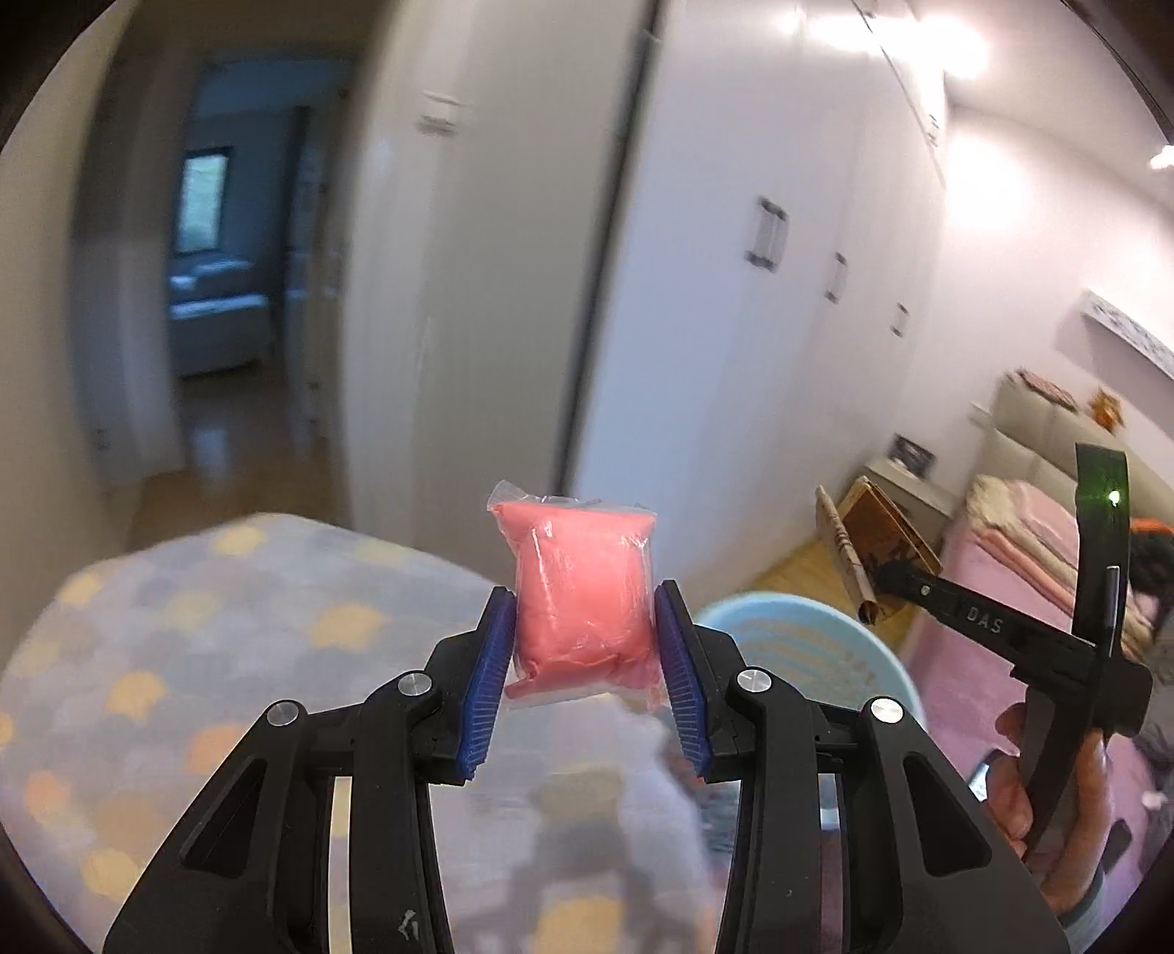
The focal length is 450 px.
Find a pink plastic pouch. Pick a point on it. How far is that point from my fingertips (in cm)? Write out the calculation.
Where the fingertips would meet: at (586, 603), depth ≈ 13.1 cm
Pink plastic pouch: at (585, 561), depth ≈ 12.1 cm
Ahead = object depth - fingertip depth = 12.1 - 13.1 = -1.0 cm
Right of the fingertips ≈ 0.0 cm
Down from the fingertips ≈ -1.4 cm
Straight-line distance = √(ahead² + right² + down²) = √((-1.0)² + 0.0² + (-1.4)²) = 1.7 cm
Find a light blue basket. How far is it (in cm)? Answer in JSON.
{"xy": [805, 641], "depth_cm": 45.2}
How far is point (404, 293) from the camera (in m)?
0.890
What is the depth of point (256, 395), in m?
2.400
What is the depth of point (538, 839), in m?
0.196
